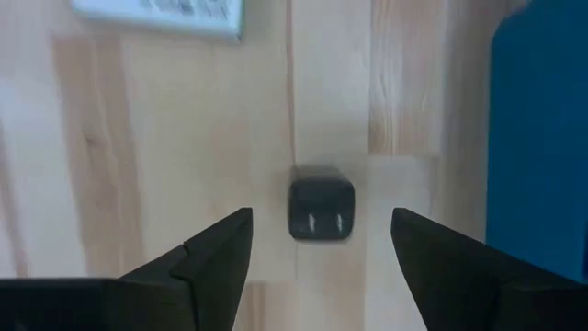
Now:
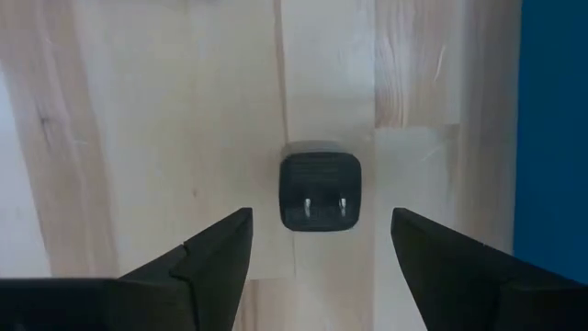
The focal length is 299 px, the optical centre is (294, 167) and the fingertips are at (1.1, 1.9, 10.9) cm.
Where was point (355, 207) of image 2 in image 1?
[349, 221]
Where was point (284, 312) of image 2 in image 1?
[286, 313]
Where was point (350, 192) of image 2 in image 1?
[345, 210]
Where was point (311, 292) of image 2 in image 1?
[311, 296]
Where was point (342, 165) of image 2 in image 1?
[340, 187]
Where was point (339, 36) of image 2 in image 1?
[340, 77]
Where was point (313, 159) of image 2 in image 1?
[316, 182]
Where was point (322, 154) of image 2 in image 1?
[324, 180]
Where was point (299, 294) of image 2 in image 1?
[299, 297]
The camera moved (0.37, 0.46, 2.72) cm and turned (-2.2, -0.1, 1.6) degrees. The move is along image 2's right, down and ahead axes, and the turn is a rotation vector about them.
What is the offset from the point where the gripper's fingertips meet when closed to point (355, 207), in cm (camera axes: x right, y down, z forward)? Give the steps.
Same point in image 1: (349, 221)
Lens distortion: small
Corrected for the turn = (349, 221) rotated by (2.2, 0.1, -1.6) degrees = (351, 208)
Disparity in x = 351 - 355 = -4 px, too small to triangulate
Depth by eye: about 11.5 cm
Right of the camera = (x - centre x) * depth / focal length = (355 - 294) * 11.5 / 299 = 2.3 cm
Down from the camera = (y - centre y) * depth / focal length = (207 - 167) * 11.5 / 299 = 1.5 cm
From the fingertips = (right, down, depth) - fingertips = (2.3, 1.5, 11.5) - (1.1, 1.9, 10.9) = (1.2, -0.4, 0.6) cm
Is that point where the fingertips would close? maybe
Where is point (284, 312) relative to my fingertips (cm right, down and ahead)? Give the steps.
Same point in image 1: (286, 313)
Lens distortion: small
Corrected for the turn = (286, 313) rotated by (2.2, 0.1, -1.6) degrees = (291, 299)
Disparity in y = 299 - 312 = -13 px
Pixels from centre = 299 - 167 = 132 px
Depth = (focal length * move down - pixels from centre * move ahead) / disparity = (299 * 0.46 - 132 * 2.72) / (-13) = (137.54 - 359.04) / (-13) = -221.5 / (-13) = 17.0 cm
Right of the camera = (x - centre x) * depth / focal length = (284 - 294) * 17.0 / 299 = -0.6 cm
Down from the camera = (y - centre y) * depth / focal length = (312 - 167) * 17.0 / 299 = 8.2 cm
From the fingertips = (right, down, depth) - fingertips = (-0.6, 8.2, 17.0) - (1.1, 1.9, 10.9) = (-1.7, 6.3, 6.1) cm
Is that point where the fingertips would close? no
